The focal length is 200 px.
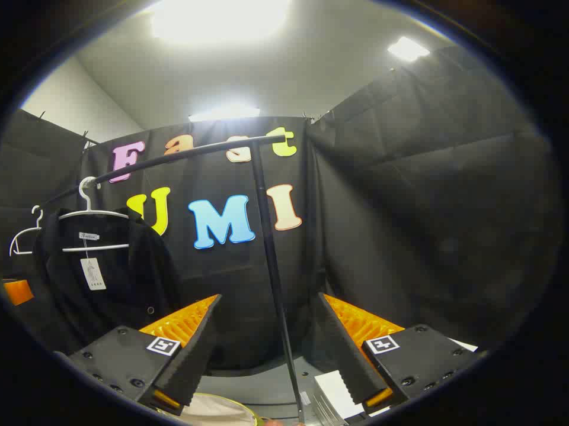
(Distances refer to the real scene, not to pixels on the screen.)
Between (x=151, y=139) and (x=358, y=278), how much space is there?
1.64 metres

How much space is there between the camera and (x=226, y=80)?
1.89 m

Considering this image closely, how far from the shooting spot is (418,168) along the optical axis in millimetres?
611

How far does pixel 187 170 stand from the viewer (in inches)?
40.93

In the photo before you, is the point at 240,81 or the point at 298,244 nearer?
the point at 298,244

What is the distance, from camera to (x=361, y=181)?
0.90 meters

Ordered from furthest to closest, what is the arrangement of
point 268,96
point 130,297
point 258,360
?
point 268,96, point 258,360, point 130,297

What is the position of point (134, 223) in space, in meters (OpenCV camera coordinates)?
(-0.344, 0.025, 0.339)

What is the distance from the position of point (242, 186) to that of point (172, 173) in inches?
18.52

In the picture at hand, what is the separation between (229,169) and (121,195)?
768 mm

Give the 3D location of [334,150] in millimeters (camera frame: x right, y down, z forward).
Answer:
(311, -433, 1079)

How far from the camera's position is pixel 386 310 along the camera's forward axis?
0.68 m

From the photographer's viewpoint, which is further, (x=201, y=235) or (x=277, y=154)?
(x=277, y=154)

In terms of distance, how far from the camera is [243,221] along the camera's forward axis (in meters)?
1.08

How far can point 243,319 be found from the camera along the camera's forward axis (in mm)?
948

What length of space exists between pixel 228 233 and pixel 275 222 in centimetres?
28.3

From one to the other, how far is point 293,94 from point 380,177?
2.49 meters

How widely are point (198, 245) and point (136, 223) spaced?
681 mm

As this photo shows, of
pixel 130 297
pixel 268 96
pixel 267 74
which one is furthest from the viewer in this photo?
pixel 268 96

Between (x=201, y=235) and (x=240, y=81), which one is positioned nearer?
(x=201, y=235)

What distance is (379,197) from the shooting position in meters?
0.80

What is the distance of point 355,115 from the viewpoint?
945 mm

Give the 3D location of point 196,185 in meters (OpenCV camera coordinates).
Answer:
(-0.523, -0.191, 1.037)
